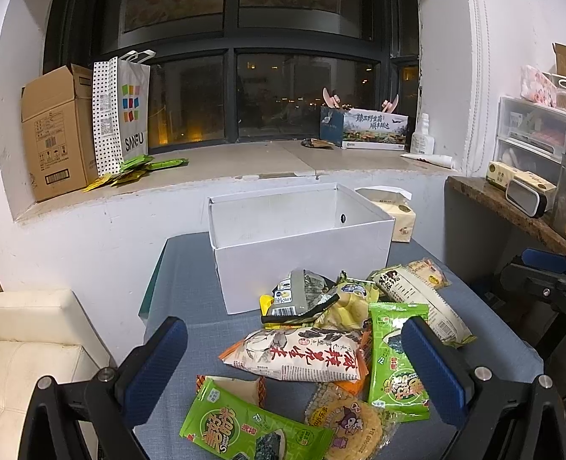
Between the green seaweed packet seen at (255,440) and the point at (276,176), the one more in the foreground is the green seaweed packet seen at (255,440).
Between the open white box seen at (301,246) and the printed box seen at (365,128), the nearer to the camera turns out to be the open white box.
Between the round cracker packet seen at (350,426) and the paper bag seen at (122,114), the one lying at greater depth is the paper bag.
